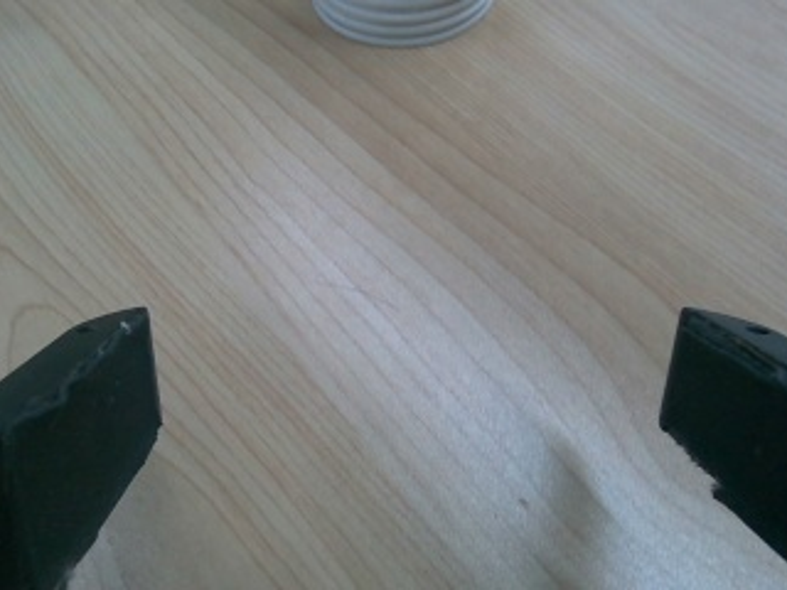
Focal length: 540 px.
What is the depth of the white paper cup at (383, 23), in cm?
20.1
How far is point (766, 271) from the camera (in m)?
0.144
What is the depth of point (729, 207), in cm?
15.4
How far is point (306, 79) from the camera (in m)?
0.192
